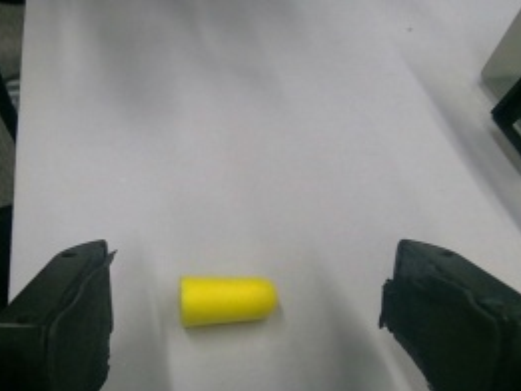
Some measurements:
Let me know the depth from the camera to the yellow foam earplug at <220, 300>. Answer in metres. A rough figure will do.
0.10m
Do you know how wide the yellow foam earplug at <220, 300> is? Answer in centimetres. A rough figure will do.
1cm
